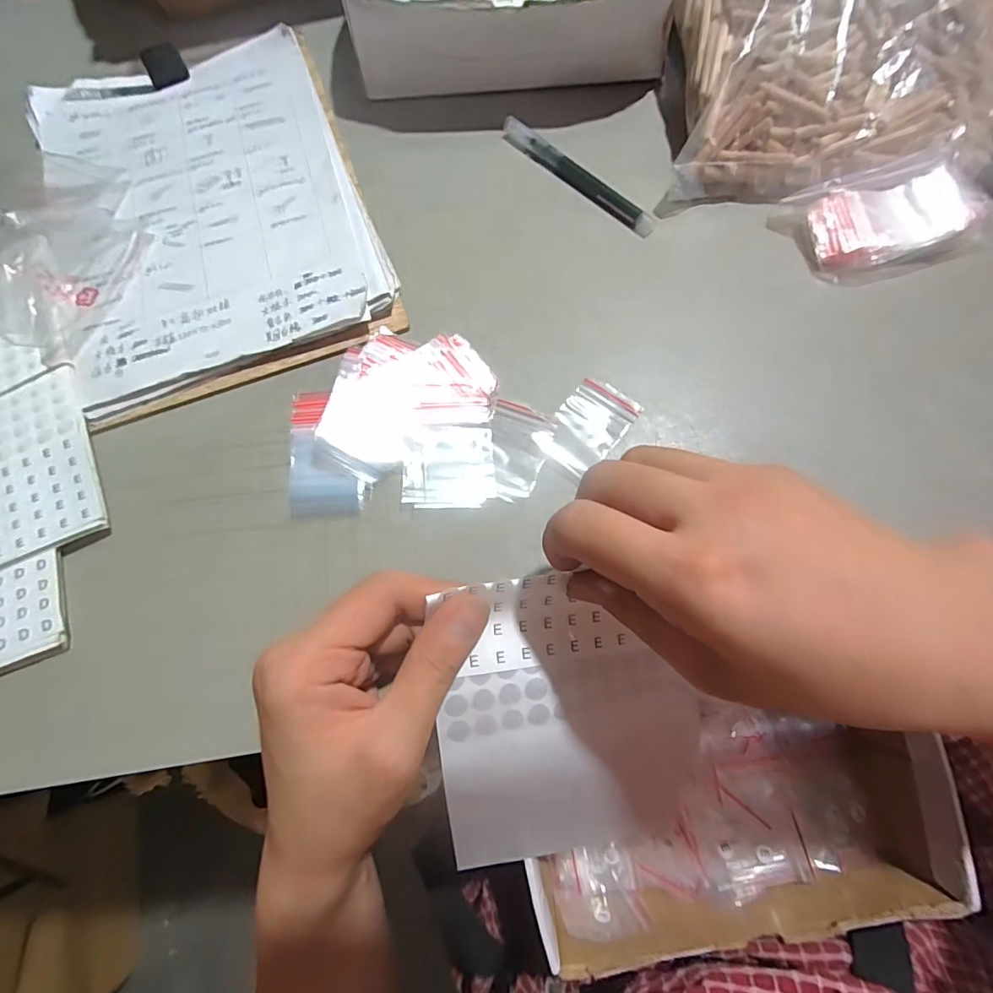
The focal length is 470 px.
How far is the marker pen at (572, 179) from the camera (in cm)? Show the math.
Opposite edges: (504, 124), (651, 229)
Real span across the line of sight ≈ 12.8 cm
Apparent span = √((651 - 504)² + (229 - 124)²) = 181 px
Depth = focal length · real span / apparent span = 470 · 12.8 / 181 = 33.2 cm
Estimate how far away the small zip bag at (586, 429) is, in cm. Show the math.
Opposite edges: (620, 392), (554, 463)
Real span across the line of sight ≈ 5.7 cm
Apparent span = √((620 - 554)² + (463 - 392)²) = 97 px
Depth = focal length · real span / apparent span = 470 · 5.7 / 97 = 27.6 cm
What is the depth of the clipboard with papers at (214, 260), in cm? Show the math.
Opposite edges: (107, 77), (188, 402)
Real span across the line of sight ≈ 23.6 cm
Apparent span = √((188 - 107)² + (402 - 77)²) = 335 px
Depth = focal length · real span / apparent span = 470 · 23.6 / 335 = 33.1 cm
